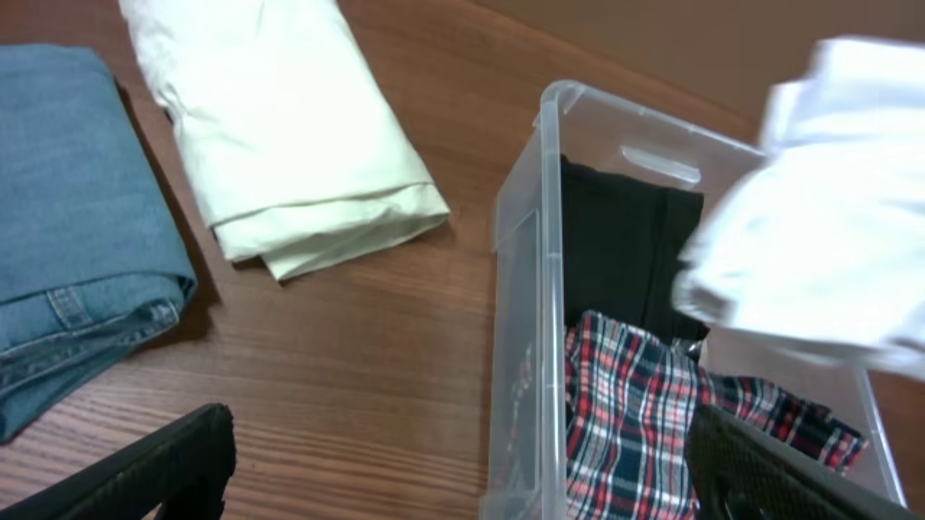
Could you tell me how far to the left or right the white garment seen at (824, 204) is from the fingers? Tell me briefly.
20.3 centimetres to the right, roughly.
If the hand keeps moving straight where it points, how far until the fingertips are level with the white garment seen at (824, 204)? Tell me briefly.
17.9 centimetres or so.
